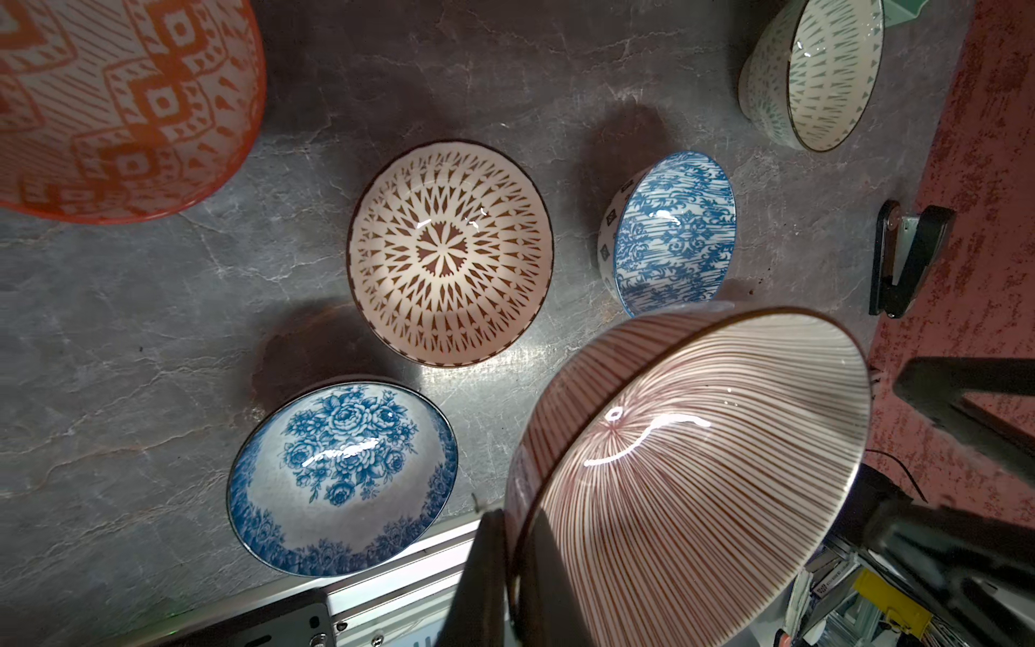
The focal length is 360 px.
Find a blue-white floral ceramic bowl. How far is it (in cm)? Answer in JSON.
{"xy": [343, 475], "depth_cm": 24.5}
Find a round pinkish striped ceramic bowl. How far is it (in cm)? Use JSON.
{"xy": [688, 456], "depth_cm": 14.2}
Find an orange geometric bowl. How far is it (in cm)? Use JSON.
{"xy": [135, 82], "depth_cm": 16.2}
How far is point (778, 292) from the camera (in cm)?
42.3
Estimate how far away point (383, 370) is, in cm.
25.0
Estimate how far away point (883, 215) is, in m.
0.465
